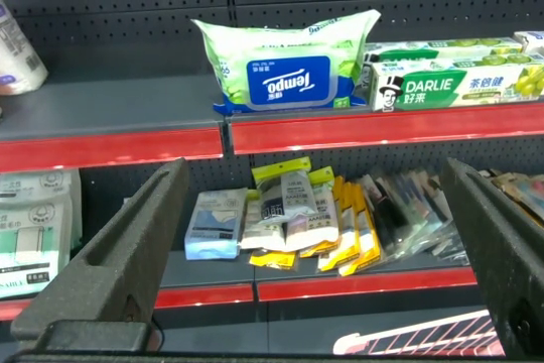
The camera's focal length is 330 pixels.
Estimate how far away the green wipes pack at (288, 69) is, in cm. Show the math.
Actual size: about 8.6 cm
Edges: (286, 30), (291, 107)
Size in pixels = sqrt((291 - 286)^2 + (107 - 30)^2) = 77 px
Depth = focal length * actual size / size in pixels = 330 * 8.6 / 77 = 36.9 cm
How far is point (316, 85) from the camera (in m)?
0.38
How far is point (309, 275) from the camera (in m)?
0.73
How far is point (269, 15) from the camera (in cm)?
61.8
